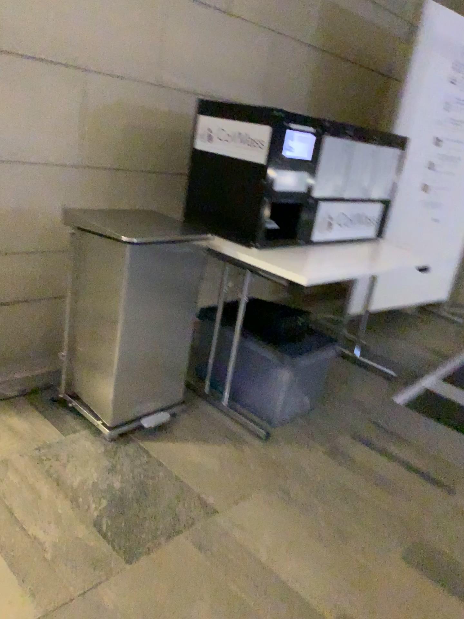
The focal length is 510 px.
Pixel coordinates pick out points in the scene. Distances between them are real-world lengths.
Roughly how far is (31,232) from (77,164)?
0.35 m

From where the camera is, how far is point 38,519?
1.47 m

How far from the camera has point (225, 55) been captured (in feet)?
8.45

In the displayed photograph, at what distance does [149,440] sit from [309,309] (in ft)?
6.79

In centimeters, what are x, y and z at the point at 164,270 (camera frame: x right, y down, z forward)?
(-23, -11, 176)

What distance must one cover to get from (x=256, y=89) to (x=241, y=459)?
1.95 metres

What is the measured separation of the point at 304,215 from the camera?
2.06 metres

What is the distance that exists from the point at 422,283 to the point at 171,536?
8.69 ft

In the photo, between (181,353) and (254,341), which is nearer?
(181,353)

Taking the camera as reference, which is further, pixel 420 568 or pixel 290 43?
pixel 290 43

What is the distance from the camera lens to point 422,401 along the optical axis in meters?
2.59

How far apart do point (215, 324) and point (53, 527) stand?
1132 mm

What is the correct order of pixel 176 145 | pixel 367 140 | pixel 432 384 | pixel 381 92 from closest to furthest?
pixel 367 140 < pixel 176 145 < pixel 432 384 < pixel 381 92

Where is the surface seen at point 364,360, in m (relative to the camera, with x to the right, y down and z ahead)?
(0.79, 0.34, 3.04)

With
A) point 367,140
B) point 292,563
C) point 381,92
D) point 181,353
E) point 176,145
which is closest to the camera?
point 292,563

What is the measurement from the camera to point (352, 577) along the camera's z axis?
4.80 ft

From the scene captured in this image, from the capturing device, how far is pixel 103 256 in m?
1.75

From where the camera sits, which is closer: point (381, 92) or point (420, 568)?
point (420, 568)

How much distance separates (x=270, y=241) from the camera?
6.75ft

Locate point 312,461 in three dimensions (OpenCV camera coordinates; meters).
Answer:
(0.31, 0.62, 1.98)

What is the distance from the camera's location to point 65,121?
83.3 inches

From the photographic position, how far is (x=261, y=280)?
3.48 m

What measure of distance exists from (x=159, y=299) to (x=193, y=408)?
651mm
